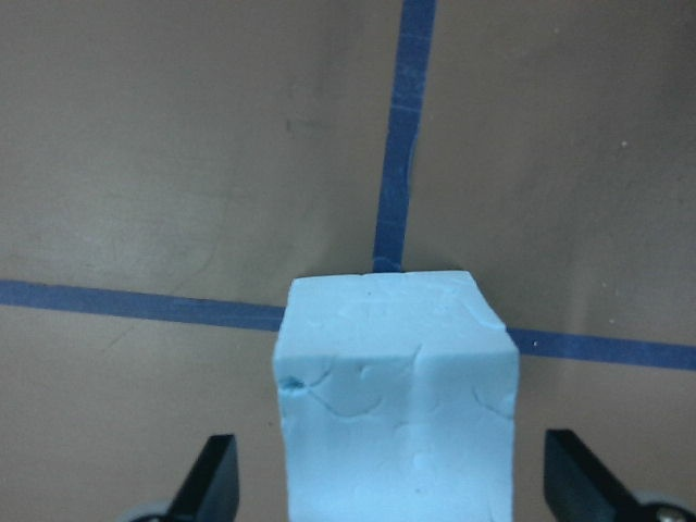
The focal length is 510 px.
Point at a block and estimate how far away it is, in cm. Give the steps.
Position in the image: (397, 364)
Endpoints: (278, 396), (516, 396)
Span in the image = 516 − 278 = 238 px
Physical span ≈ 5.7 cm
Distance from the camera = focal length × physical span ÷ span in the image = 510 × 5.7 ÷ 238 = 12.2 cm
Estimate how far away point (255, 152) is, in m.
0.16
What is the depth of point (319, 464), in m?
0.13
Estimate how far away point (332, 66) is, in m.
0.15
